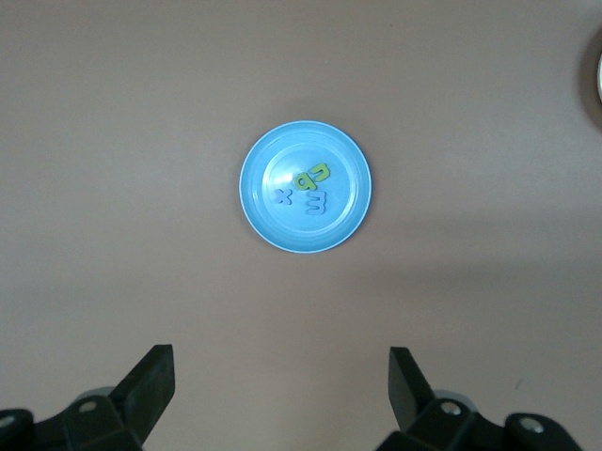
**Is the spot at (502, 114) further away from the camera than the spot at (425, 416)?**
Yes

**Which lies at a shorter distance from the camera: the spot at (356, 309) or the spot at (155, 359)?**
The spot at (155, 359)

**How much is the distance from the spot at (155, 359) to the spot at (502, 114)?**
0.586 meters

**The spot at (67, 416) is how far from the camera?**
0.101 meters

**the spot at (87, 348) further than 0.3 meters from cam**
Yes

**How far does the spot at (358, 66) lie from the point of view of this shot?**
0.548 meters

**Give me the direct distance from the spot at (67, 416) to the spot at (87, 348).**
0.618 meters

